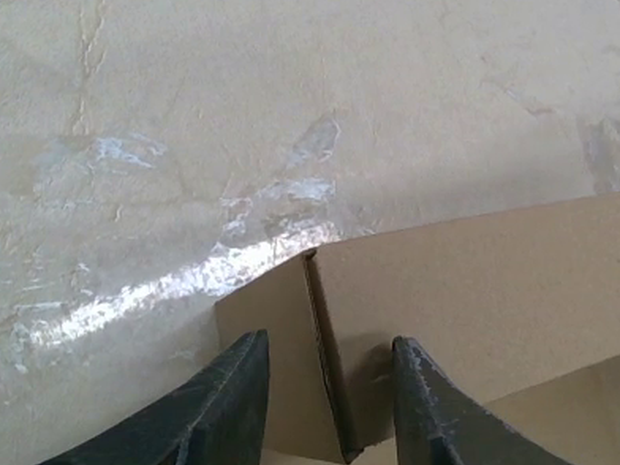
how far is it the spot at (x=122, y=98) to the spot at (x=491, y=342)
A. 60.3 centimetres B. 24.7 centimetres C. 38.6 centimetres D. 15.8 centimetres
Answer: D. 15.8 centimetres
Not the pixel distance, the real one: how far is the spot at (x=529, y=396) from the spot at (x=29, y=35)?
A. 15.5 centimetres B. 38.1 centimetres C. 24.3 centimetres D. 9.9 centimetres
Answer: C. 24.3 centimetres
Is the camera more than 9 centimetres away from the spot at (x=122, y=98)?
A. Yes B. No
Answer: A. Yes
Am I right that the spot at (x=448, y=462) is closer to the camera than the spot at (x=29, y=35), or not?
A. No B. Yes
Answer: B. Yes
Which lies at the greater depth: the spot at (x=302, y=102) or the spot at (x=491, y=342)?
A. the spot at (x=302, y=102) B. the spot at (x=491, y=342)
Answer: A. the spot at (x=302, y=102)
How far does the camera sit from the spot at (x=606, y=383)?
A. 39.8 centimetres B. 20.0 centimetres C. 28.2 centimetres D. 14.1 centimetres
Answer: C. 28.2 centimetres
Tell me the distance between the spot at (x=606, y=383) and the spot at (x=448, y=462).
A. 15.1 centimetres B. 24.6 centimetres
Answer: B. 24.6 centimetres
